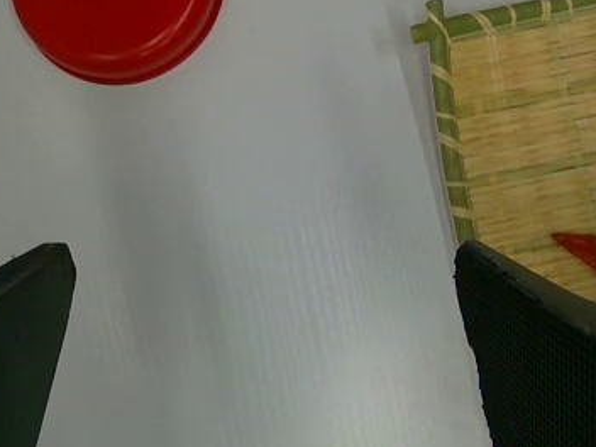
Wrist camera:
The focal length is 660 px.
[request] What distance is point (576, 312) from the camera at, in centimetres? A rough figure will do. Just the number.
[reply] 10
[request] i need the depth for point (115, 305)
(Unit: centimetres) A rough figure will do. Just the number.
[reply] 33
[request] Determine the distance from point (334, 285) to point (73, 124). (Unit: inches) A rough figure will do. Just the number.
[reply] 6
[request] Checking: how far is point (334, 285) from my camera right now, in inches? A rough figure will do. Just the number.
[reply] 13
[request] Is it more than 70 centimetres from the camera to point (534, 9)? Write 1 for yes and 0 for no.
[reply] 0
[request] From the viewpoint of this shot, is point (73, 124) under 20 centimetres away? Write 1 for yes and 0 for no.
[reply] 0
